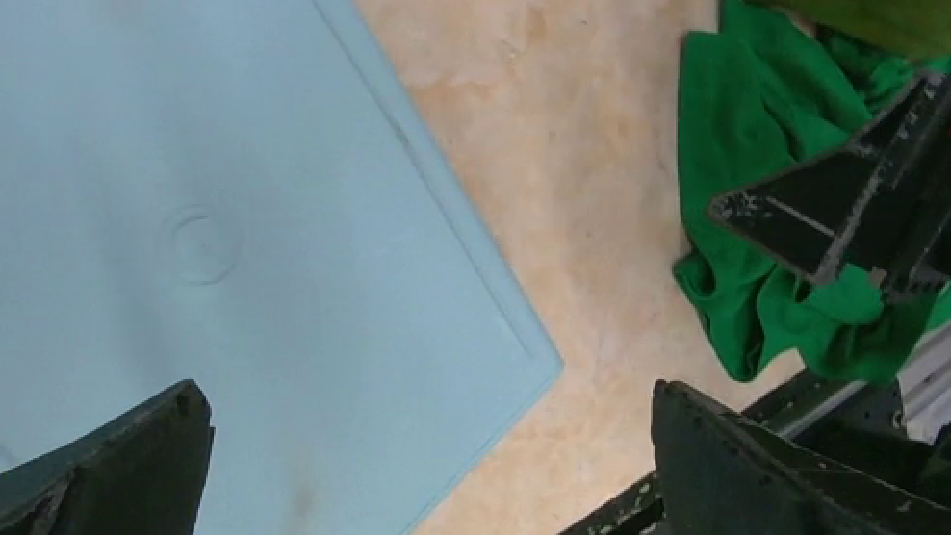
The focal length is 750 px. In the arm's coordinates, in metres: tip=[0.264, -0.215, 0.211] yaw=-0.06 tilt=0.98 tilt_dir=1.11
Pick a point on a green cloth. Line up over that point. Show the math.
Green cloth: at (774, 97)
Spot straight below the gripper: (262, 364)
Offset right in the image ≈ 0.357 m
Offset up in the image ≈ 0.155 m
Image right, in the arm's axes = (cos(yaw), sin(yaw)) = (cos(-0.06), sin(-0.06)) = (0.998, -0.060)
Image up, in the arm's axes = (-sin(yaw), cos(yaw)) = (0.060, 0.998)
Move = offset right × image right + offset up × image up = 0.357 × (0.998, -0.060) + 0.155 × (0.060, 0.998) = (0.366, 0.133) m
Target = tip + move = (0.264, -0.215) + (0.366, 0.133) = (0.630, -0.082) m
Length of the move = √(0.366² + 0.133²) = 0.389 m
Lined up already (within 0.02 m)? 0.389 ≥ 0.02, so no
